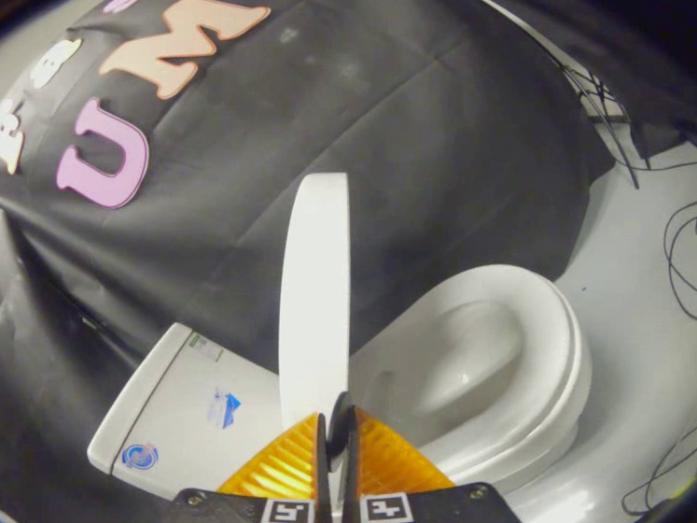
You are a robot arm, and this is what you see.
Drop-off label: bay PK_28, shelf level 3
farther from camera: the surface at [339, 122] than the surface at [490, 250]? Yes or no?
no
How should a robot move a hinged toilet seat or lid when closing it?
Slowly and gently, without slamming
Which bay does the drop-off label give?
PK_28
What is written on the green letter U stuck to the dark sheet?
The letter U is purple, not green
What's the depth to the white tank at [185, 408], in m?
I'd estimate 0.294 m.
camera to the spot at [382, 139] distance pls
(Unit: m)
Somewhere near 0.589 m.
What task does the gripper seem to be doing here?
Raising or lowering a toilet lid or seat
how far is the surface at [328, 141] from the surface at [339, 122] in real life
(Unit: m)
Somewhere around 0.052 m.
